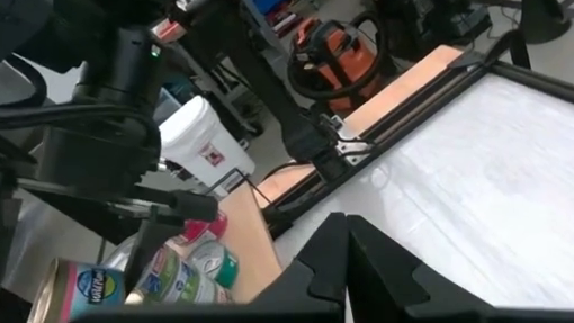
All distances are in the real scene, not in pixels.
- range pixel (415, 2) to pixel (331, 176): 1763 millimetres
- pixel (427, 79) depth value: 773 millimetres
- depth of pixel (257, 164): 2654 millimetres
- Euclidean pixel (520, 7)–pixel (547, 125): 1925 millimetres
- farther target (pixel (547, 125), pixel (442, 295)): pixel (547, 125)
- pixel (415, 2) vs pixel (331, 176) nearer: pixel (331, 176)
